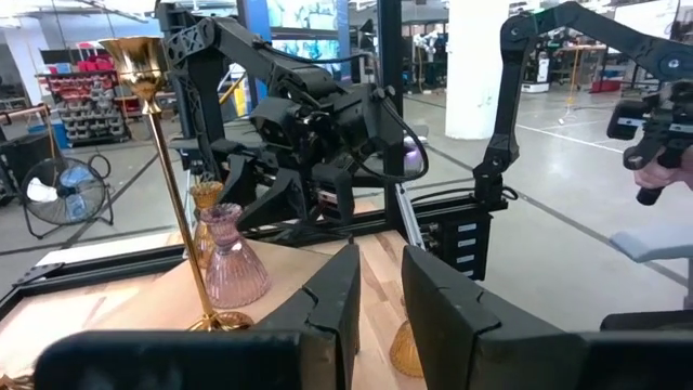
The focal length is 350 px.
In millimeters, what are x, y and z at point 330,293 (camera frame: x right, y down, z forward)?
(-4, 20, 73)

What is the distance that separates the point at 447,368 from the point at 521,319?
0.061 ft

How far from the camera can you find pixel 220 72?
0.594 meters

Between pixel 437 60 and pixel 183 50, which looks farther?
pixel 437 60

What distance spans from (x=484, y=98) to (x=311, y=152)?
4.435 metres

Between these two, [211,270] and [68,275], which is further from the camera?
[68,275]

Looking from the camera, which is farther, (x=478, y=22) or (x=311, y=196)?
(x=478, y=22)

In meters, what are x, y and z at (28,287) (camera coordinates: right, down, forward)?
(-0.591, 0.165, 0.638)

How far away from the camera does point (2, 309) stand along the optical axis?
595 millimetres

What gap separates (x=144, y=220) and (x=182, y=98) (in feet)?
7.943

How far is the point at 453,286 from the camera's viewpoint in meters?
0.076

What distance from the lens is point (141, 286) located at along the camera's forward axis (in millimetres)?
646

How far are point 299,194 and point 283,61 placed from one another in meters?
0.209

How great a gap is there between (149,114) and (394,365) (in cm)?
39.1

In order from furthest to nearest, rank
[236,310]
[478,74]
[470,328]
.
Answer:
1. [478,74]
2. [236,310]
3. [470,328]

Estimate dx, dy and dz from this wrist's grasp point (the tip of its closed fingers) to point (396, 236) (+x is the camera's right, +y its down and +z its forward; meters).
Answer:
(0.091, 0.064, 0.645)

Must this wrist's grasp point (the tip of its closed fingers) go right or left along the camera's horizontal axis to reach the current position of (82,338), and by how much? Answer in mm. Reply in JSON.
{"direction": "left", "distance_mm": 37}

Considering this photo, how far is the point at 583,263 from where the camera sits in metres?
2.117

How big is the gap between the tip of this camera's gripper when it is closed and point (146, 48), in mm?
203

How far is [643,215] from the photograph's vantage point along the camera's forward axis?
8.482 ft

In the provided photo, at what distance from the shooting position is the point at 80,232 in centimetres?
290.5

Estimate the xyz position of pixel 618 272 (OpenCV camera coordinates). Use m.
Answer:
(1.565, 0.432, 2.013)

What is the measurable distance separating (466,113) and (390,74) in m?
4.055

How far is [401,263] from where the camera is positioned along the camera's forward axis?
2.150 feet

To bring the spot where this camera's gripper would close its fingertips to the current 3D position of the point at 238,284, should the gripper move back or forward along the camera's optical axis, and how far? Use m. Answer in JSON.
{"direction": "forward", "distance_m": 0.245}

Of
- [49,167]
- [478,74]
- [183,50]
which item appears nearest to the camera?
[183,50]

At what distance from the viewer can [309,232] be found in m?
0.757
